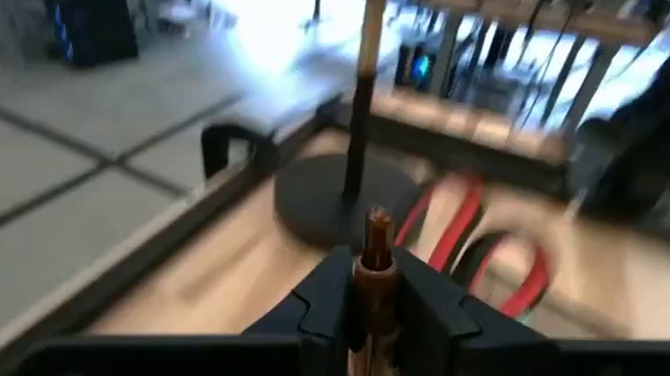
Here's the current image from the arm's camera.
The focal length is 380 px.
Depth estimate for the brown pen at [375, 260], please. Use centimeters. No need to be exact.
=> 8 cm
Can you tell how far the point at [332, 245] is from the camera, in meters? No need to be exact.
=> 0.32 m
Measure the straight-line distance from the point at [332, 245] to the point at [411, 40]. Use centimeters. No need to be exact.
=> 220 cm
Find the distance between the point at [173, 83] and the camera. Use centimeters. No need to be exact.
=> 266 cm
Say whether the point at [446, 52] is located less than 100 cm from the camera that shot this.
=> no
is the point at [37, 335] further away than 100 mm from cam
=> yes
